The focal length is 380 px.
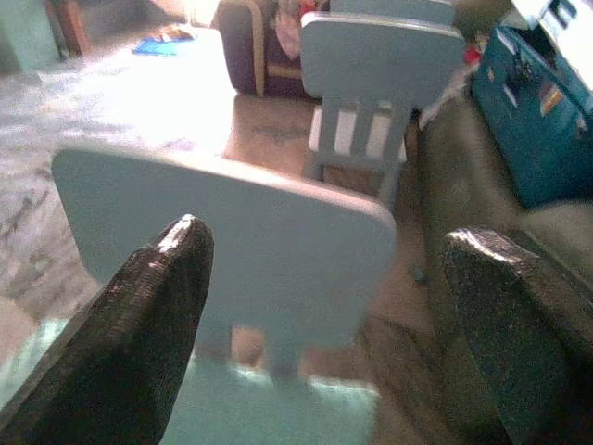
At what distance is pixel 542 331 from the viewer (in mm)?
65

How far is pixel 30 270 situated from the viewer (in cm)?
106.3

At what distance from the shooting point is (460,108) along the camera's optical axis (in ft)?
3.400

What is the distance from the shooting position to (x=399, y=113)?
974 millimetres

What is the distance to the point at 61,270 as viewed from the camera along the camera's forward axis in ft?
3.511

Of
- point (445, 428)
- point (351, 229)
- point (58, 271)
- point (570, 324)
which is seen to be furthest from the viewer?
point (58, 271)

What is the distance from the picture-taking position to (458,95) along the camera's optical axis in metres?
1.096

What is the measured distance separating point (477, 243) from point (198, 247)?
0.065m

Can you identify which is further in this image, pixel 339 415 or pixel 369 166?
pixel 369 166

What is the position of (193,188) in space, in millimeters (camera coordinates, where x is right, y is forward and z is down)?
(-105, 380, -27)

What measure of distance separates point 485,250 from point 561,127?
0.635 metres

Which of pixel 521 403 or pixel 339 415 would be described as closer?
pixel 521 403

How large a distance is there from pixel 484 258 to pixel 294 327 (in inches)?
14.96

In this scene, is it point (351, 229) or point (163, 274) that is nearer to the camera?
point (163, 274)

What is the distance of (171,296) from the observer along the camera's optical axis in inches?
2.90

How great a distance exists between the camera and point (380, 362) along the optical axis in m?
0.923

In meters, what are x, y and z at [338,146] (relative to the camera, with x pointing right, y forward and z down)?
(0.115, 1.092, -0.199)

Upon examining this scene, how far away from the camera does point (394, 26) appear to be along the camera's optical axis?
0.828 meters

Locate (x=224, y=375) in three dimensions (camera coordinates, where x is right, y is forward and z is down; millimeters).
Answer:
(-84, 429, 181)

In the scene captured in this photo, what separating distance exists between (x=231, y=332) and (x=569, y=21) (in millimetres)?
756

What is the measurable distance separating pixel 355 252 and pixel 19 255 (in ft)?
3.729

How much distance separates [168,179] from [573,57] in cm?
65.3

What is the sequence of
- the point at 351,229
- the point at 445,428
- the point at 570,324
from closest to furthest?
the point at 570,324 < the point at 351,229 < the point at 445,428
